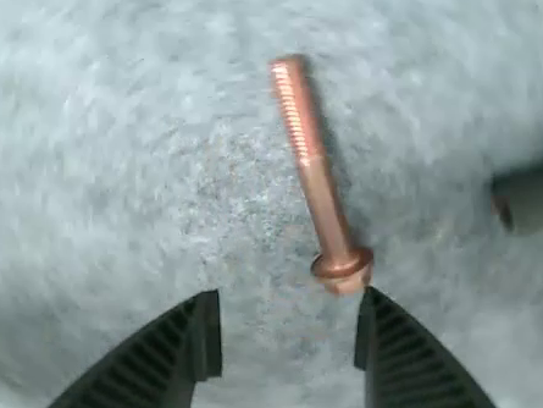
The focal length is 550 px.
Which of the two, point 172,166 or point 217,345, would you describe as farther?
point 172,166

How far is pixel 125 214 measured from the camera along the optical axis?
0.184m

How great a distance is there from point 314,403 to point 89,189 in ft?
0.391

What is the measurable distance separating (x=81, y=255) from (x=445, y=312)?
0.130m

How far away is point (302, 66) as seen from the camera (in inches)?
6.26

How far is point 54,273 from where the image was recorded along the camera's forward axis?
0.645ft

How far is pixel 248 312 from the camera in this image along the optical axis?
200mm

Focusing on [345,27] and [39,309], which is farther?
[39,309]

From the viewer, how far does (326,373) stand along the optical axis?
0.210m

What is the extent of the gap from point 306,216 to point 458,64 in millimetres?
64

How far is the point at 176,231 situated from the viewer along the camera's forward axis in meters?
0.186

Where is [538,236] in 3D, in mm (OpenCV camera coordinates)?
(85, 10, 179)

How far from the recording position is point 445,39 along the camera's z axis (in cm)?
15.4

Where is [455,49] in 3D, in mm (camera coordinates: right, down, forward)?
(51, -43, 155)

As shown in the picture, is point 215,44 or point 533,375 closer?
point 215,44

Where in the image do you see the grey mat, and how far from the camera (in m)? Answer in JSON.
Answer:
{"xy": [50, 105], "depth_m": 0.169}

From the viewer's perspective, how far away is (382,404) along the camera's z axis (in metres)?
0.091

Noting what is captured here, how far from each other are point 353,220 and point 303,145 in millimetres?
33
